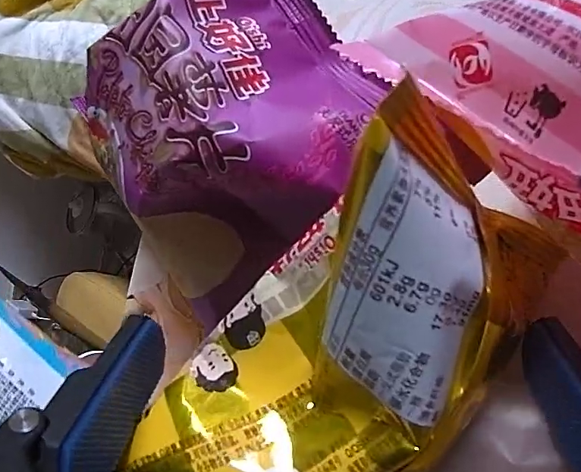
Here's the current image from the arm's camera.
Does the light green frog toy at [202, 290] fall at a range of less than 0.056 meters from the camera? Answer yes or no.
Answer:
There isn't a light green frog toy in this view.
Depth to the spot at pixel [486, 364], please. Answer in metres.
Answer:
It's about 0.087 meters away.
distance from camera to the yellow snack bag at [340, 359]? Answer in metres.
Answer:
0.083 meters from the camera.
Can you see a purple bag? Answer yes or no.
Answer:
yes
